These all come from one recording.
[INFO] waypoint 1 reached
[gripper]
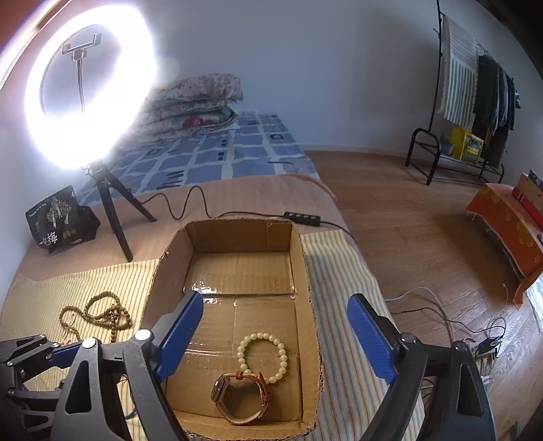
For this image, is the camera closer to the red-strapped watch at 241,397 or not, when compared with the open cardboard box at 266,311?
Yep

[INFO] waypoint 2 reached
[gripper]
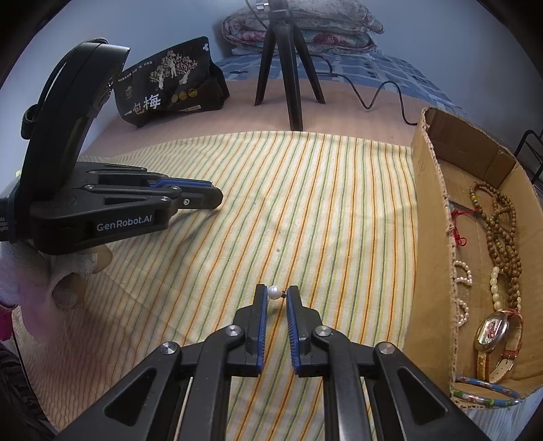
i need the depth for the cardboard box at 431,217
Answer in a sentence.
The distance from the camera to the cardboard box at 431,217 comes out to 4.2 inches.

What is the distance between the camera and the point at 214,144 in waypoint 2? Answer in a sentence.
The point at 214,144 in waypoint 2 has a depth from the camera of 9.4 inches.

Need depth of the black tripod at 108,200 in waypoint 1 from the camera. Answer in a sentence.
From the lens, the black tripod at 108,200 in waypoint 1 is about 11.4 inches away.

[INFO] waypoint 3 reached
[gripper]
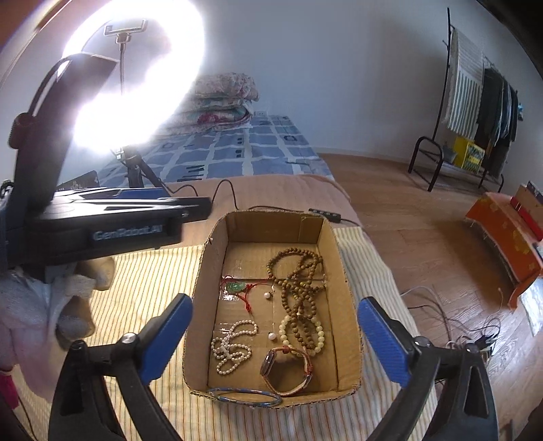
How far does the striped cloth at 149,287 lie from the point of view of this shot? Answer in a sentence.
From the look of it, the striped cloth at 149,287 is 11.3 inches from the camera.

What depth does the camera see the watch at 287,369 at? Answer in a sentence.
Looking through the camera, the watch at 287,369 is about 8.3 inches away.

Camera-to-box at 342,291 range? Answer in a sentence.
The box at 342,291 appears at a camera distance of 9.6 inches.

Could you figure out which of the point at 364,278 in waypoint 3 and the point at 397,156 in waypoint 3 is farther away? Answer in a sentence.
Measured from the camera, the farther of the point at 364,278 in waypoint 3 and the point at 397,156 in waypoint 3 is the point at 397,156 in waypoint 3.

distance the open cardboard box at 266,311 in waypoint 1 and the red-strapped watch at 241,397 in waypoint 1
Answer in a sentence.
The real-world distance between the open cardboard box at 266,311 in waypoint 1 and the red-strapped watch at 241,397 in waypoint 1 is approximately 4.6 inches.

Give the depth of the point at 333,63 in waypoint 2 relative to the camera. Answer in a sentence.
The point at 333,63 in waypoint 2 has a depth from the camera of 20.9 inches.

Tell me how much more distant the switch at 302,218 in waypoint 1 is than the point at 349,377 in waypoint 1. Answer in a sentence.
The depth offset of the switch at 302,218 in waypoint 1 relative to the point at 349,377 in waypoint 1 is 7.7 inches.

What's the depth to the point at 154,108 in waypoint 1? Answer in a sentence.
In camera coordinates, the point at 154,108 in waypoint 1 has a depth of 31.8 inches.

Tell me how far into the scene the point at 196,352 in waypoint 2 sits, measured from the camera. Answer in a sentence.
Seen from the camera, the point at 196,352 in waypoint 2 lies at a depth of 2.6 inches.

